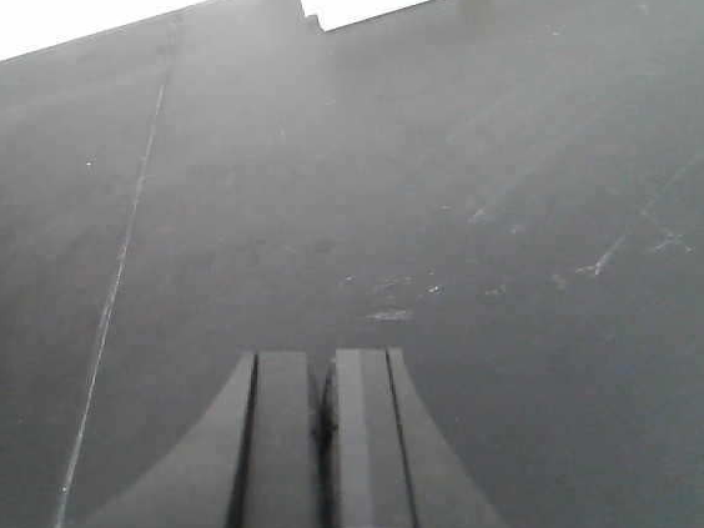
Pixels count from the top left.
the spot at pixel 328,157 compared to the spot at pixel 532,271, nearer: the spot at pixel 532,271
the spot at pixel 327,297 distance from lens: 315mm
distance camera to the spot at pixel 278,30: 605mm
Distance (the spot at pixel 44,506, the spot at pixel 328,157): 258mm
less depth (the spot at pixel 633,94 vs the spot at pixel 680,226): the spot at pixel 680,226
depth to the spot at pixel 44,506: 258mm
